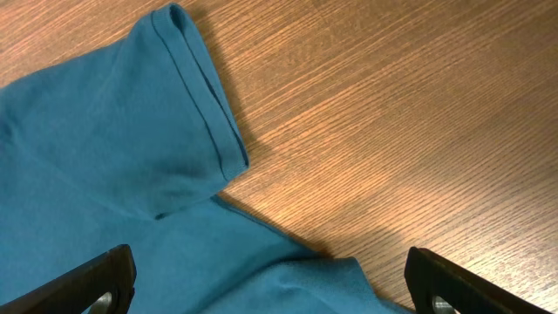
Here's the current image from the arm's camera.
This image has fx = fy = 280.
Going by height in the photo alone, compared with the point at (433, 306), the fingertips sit higher.
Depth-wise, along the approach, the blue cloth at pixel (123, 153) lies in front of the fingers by 15.9 centimetres.
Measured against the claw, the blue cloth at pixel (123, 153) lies left.
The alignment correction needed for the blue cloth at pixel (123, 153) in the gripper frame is 13.9 centimetres left and 3.1 centimetres down.
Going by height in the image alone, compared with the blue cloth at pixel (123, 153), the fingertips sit lower.
